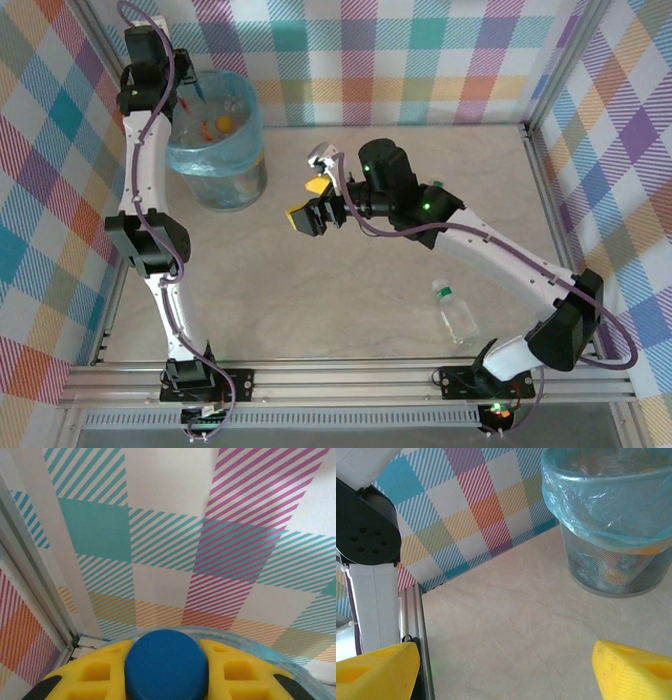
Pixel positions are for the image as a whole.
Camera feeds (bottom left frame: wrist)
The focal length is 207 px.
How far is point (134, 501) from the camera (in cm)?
22.9
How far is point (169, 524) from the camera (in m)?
0.243
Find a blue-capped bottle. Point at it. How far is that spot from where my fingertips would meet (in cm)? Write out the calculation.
Where the fingertips would meet: at (166, 652), depth: about 9.3 cm
Blue-capped bottle: at (167, 666), depth: about 7.3 cm
Forward = object depth - fingertip depth = 7.3 - 9.3 = -2.0 cm
Right of the fingertips: about 0.0 cm
Down from the fingertips: about -0.3 cm
Total distance = sqrt(forward^2 + right^2 + down^2) = sqrt((-2.0)^2 + 0.0^2 + (-0.3)^2) = 2.0 cm
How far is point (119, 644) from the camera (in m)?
0.085
